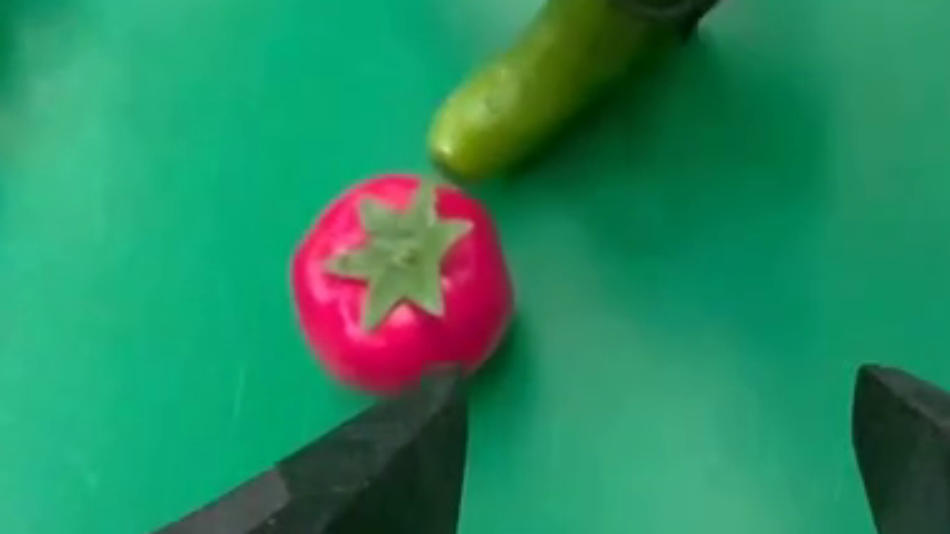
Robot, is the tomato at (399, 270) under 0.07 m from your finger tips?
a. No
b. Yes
a. No
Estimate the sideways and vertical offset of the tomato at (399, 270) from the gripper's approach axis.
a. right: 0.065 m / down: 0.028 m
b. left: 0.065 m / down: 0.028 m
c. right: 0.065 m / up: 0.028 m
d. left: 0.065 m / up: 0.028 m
b. left: 0.065 m / down: 0.028 m
